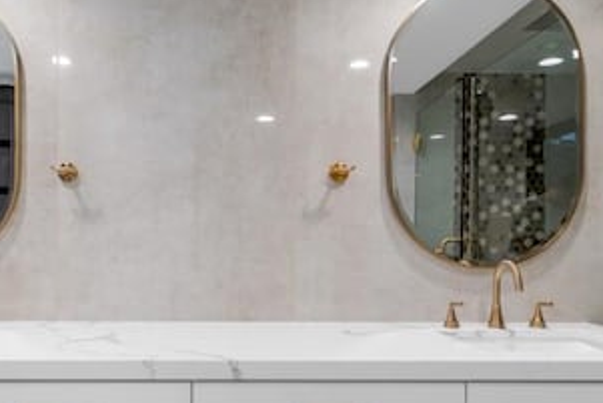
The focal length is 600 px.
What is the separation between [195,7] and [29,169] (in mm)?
746

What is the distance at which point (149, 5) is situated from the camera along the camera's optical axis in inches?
75.9

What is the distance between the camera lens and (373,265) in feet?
6.49

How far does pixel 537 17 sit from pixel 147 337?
1600 mm

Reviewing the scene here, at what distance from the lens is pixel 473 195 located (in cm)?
202

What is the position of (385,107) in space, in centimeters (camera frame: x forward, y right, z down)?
(200, 26, -29)

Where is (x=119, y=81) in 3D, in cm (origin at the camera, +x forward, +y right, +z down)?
(190, -59, -38)

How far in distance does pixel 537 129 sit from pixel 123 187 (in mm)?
1341

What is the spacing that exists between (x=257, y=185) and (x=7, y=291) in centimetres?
88

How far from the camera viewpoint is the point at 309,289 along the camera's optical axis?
195 centimetres

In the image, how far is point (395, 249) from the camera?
199 cm

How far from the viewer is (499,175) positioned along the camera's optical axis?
2.04 meters

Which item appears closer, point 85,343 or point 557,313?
point 85,343

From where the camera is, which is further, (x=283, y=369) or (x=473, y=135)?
(x=473, y=135)

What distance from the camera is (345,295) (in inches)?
77.1

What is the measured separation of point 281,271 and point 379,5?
0.91 meters

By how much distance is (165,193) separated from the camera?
74.8 inches

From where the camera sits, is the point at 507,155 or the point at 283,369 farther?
the point at 507,155

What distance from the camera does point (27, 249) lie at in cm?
183

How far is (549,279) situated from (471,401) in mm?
872

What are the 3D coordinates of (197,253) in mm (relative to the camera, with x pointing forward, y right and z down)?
(1904, -343, 171)
